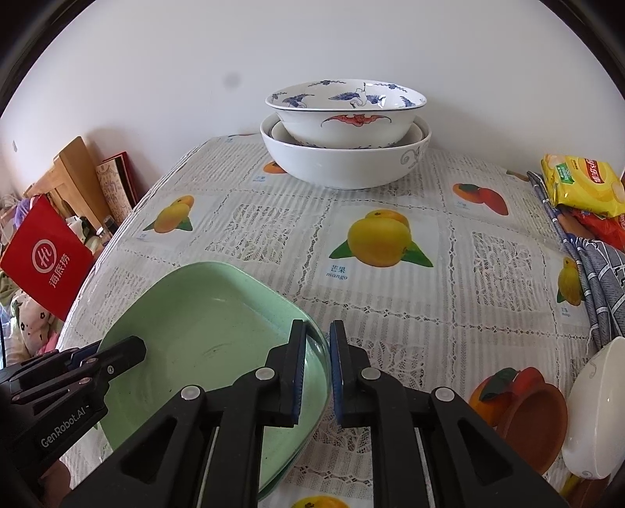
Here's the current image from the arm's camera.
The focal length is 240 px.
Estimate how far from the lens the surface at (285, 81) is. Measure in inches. The camera is 11.9 in from the surface at (285, 81).
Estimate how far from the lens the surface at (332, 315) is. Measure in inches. The camera is 6.8 in from the surface at (332, 315).
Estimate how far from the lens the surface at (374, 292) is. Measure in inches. The camera is 7.2 in from the surface at (374, 292).
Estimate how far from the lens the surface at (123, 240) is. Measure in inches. The camera is 9.7 in from the surface at (123, 240).
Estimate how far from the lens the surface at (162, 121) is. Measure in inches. The camera is 14.9 in from the surface at (162, 121).
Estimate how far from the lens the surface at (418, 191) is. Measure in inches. The camera is 9.9 in from the surface at (418, 191).
